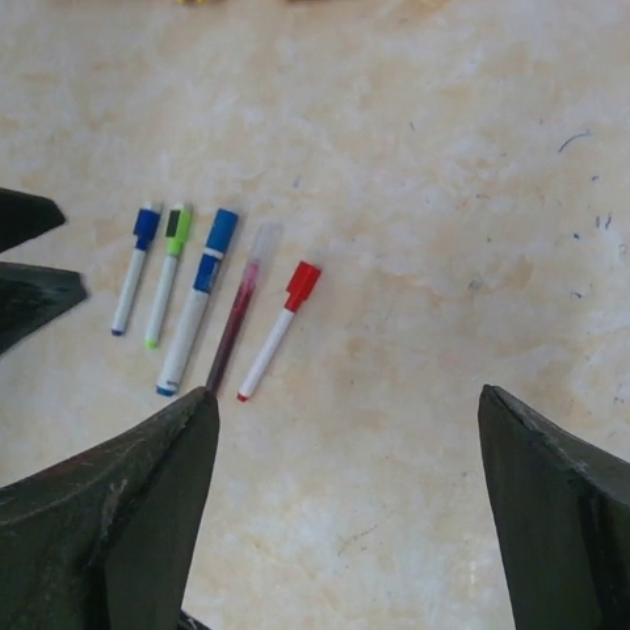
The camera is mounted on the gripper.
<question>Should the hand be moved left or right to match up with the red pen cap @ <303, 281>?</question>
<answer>left</answer>
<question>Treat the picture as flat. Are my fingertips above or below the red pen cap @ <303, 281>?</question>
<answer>below</answer>
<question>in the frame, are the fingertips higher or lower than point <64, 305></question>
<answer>lower</answer>
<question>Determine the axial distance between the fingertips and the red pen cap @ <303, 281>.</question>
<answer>18.4 cm</answer>
